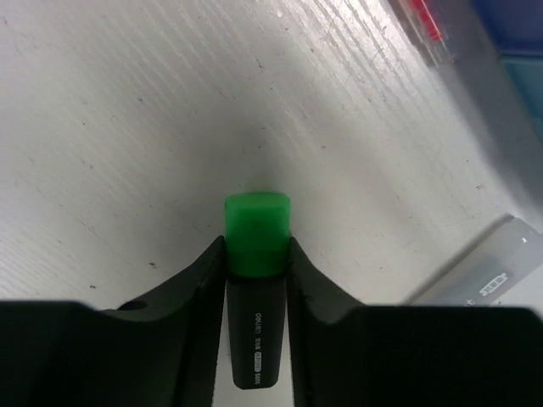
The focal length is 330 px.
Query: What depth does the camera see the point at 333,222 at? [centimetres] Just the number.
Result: 14.3
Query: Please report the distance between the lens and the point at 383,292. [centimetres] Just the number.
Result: 15.9
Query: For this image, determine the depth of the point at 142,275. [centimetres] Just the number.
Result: 15.8
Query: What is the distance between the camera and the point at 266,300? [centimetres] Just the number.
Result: 13.4
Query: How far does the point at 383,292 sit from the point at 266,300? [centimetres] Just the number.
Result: 6.1
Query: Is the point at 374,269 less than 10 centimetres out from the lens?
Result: No.
